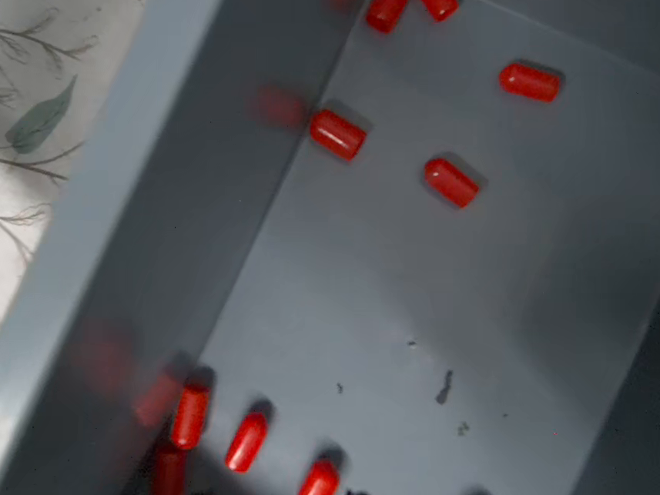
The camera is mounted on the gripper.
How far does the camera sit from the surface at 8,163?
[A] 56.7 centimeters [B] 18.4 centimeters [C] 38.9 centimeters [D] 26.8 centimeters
[B]
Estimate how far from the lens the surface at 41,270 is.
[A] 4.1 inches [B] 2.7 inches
[B]
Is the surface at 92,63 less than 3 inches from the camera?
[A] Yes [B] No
[B]
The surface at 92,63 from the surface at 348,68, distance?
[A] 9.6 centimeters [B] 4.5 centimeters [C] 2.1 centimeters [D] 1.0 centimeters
[A]
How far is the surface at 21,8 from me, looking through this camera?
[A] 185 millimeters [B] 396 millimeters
[A]
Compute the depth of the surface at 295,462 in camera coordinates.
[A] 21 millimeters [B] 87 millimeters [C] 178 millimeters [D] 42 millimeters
[C]
